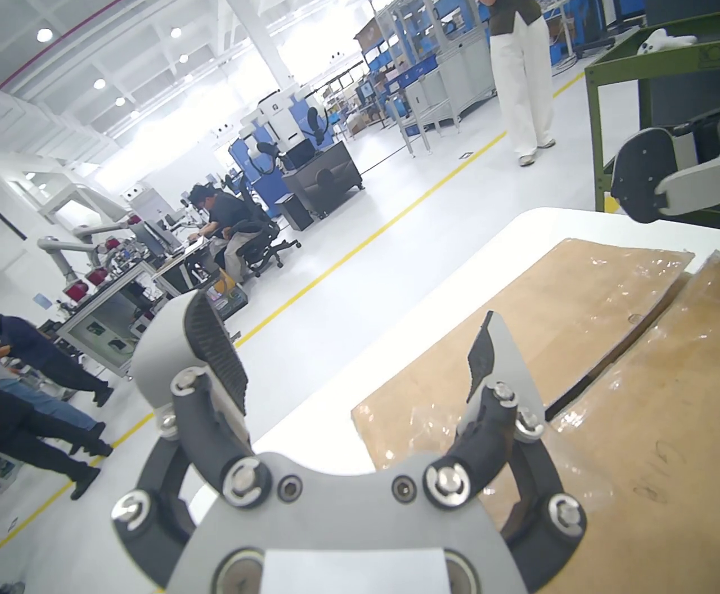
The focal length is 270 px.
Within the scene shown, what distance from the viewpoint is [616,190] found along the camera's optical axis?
0.174 metres

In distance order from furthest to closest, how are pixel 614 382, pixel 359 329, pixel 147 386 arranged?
pixel 359 329, pixel 614 382, pixel 147 386

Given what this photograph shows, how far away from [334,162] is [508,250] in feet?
11.936

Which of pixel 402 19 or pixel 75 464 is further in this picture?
pixel 402 19

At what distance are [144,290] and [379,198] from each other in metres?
3.306

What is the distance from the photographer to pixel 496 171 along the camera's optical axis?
2.342m

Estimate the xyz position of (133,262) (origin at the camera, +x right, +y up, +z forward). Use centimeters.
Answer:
(-245.9, 43.4, 295.1)

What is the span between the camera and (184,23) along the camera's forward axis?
161.92 inches

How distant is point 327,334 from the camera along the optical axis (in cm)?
185.2

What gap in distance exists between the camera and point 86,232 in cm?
303.3

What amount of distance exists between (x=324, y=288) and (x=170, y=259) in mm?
1901

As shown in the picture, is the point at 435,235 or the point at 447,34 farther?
the point at 447,34

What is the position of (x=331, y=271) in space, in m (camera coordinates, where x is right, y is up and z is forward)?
(-0.168, 0.271, 2.552)

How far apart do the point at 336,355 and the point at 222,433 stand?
1596 mm

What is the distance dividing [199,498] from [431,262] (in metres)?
1.721

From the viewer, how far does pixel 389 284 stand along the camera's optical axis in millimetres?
1904

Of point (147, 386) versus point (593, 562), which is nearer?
point (147, 386)

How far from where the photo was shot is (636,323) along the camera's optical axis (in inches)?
7.78

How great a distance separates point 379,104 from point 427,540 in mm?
6705

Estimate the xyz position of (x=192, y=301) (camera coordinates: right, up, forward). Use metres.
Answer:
(-0.058, 0.000, 0.098)

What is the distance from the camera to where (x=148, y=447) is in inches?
73.78

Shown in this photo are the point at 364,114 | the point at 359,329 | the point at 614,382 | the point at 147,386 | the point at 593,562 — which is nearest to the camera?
the point at 147,386

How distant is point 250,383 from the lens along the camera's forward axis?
1.879 metres
